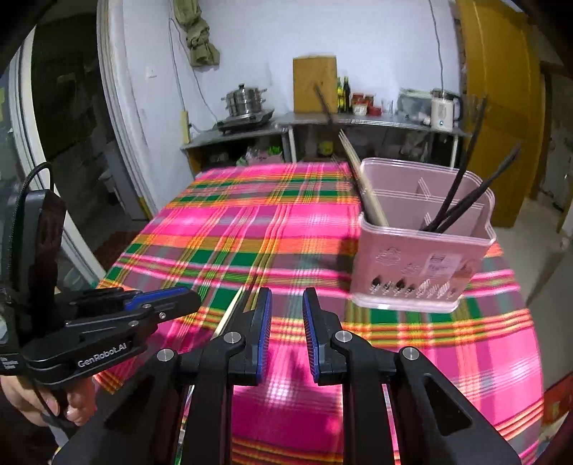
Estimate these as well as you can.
The pink utensil holder at (423,265) or the pale chopstick at (226,318): which one is nearer the camera?
a: the pale chopstick
b: the pink utensil holder
b
the point at (410,275) vs the point at (338,73), which is further away
a: the point at (410,275)
b: the point at (338,73)
b
Is the point at (270,270) located more distant from the camera compared to the point at (133,340)?
a: No
b: Yes
b
